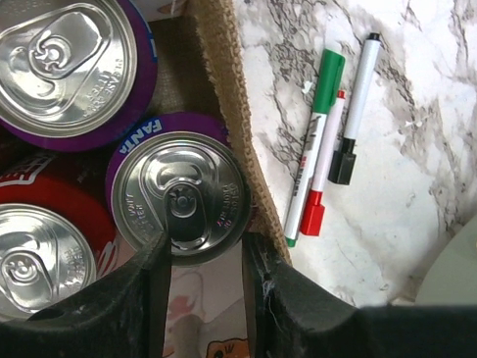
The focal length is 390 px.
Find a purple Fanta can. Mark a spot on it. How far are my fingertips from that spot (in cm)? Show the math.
Where the fingertips would meet: pixel (207, 237), depth ≈ 14.9 cm
Purple Fanta can: pixel (176, 180), depth ≈ 14.4 cm
Forward = object depth − fingertip depth = 14.4 − 14.9 = -0.5 cm
Right of the fingertips ≈ -1.1 cm
Down from the fingertips ≈ -2.2 cm
Distance = √(forward² + right² + down²) = √((-0.5)² + (-1.1)² + (-2.2)²) = 2.5 cm
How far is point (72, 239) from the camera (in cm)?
14.6
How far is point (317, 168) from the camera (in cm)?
27.5
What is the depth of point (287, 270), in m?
0.10
